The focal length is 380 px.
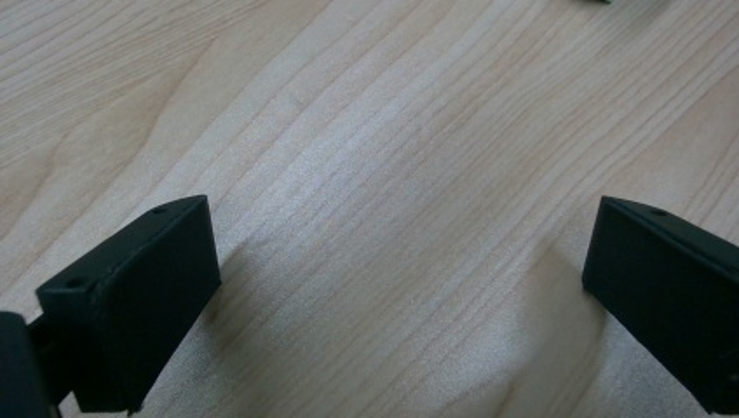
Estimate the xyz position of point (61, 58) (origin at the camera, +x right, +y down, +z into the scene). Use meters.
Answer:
(-0.103, -0.051, 0.126)

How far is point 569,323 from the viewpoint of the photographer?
0.091m

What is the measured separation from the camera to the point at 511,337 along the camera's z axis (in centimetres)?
9.0

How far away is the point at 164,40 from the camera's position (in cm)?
12.9

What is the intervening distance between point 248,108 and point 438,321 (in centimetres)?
8.4

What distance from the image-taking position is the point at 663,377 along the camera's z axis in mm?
87

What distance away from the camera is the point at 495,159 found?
0.110 m

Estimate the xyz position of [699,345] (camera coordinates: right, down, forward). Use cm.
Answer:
(5.4, 2.2, 6.1)

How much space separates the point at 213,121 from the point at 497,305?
97 mm

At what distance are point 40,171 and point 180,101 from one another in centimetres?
4.3

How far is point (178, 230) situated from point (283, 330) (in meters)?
0.036

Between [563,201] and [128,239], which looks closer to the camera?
[128,239]

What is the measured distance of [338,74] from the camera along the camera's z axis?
0.403ft

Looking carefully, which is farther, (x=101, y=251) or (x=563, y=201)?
(x=563, y=201)

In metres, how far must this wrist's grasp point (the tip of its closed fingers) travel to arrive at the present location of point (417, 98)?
0.043

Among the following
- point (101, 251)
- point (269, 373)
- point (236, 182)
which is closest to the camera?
point (101, 251)

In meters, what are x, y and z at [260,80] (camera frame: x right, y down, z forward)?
(-0.035, -0.041, 0.122)

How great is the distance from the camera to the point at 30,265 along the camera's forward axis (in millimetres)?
97

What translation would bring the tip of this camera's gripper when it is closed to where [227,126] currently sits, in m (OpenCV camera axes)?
(-0.053, -0.033, 0.001)

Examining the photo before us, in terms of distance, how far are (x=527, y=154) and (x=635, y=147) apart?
0.033 meters

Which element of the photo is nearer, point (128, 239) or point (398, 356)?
point (128, 239)

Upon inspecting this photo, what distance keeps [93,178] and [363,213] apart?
0.078 meters

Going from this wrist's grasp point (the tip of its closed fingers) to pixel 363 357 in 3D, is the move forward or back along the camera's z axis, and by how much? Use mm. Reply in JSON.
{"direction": "back", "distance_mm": 25}

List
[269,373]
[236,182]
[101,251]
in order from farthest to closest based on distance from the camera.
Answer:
[236,182] > [269,373] > [101,251]

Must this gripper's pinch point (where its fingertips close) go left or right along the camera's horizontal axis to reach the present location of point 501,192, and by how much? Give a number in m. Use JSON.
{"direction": "right", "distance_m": 0.027}

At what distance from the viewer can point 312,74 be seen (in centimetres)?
12.3

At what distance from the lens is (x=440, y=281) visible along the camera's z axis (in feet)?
0.313
